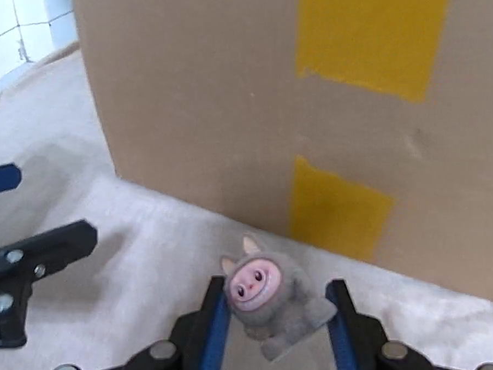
> Would you say the plush keychain is wider than 3 inches? Return a boolean.
false
> In terms of the image's left and right, which way does the plush keychain go to reach the box seen at (405,106)?
right
> For moving the box seen at (405,106) to the plush keychain, state the direction in the image: up or down.
down
